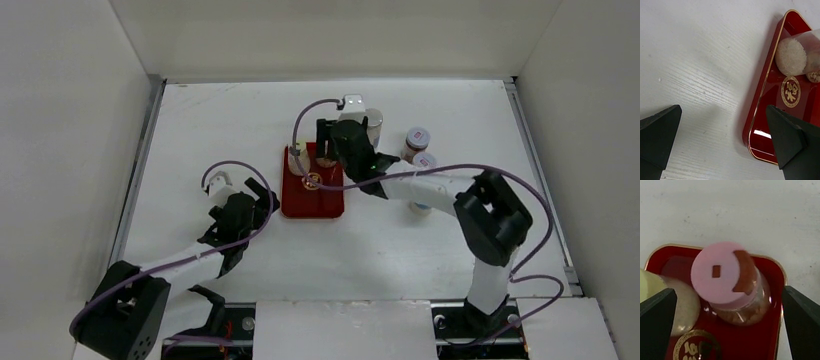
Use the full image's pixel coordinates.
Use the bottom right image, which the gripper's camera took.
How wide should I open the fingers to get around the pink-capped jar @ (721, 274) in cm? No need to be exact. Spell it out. Four centimetres
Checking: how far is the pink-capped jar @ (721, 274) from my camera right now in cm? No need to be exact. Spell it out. Seventeen centimetres
